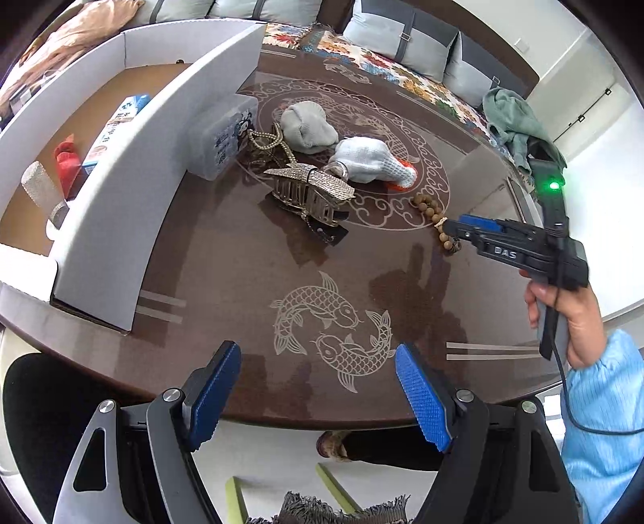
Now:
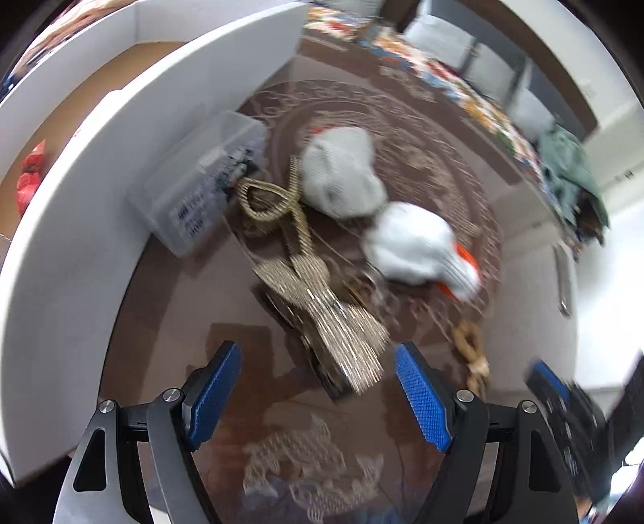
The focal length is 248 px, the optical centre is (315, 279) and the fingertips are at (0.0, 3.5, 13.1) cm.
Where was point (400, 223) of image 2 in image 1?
[350, 143]
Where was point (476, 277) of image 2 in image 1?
[416, 174]
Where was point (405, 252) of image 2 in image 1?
[357, 157]
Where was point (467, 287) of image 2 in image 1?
[410, 178]
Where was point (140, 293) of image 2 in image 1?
[179, 208]
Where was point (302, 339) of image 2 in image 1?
[302, 214]
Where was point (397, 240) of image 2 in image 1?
[350, 151]
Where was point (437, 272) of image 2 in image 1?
[381, 167]
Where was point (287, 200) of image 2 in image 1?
[277, 140]
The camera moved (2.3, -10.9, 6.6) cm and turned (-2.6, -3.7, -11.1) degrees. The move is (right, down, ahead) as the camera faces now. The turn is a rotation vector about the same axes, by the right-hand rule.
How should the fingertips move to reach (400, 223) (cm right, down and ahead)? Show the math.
In image 1: (350, 143)
Lens distortion: too large to triangulate
Depth by eye ≈ 16.3 cm
Right of the camera ≈ 5.9 cm
Down from the camera ≈ -3.9 cm
Offset = (right, down, depth) − fingertips = (5.9, -3.9, 16.3) − (0.0, 3.5, 13.1) = (5.9, -7.4, 3.2) cm
Would closing now pinch that exact spot? no
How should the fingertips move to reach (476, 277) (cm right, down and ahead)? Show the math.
In image 1: (416, 174)
Lens distortion: too large to triangulate
Depth by eye ≈ 17.2 cm
Right of the camera ≈ 13.2 cm
Down from the camera ≈ -0.2 cm
Offset = (right, down, depth) − fingertips = (13.2, -0.2, 17.2) − (0.0, 3.5, 13.1) = (13.2, -3.7, 4.1) cm
Would closing now pinch that exact spot? no
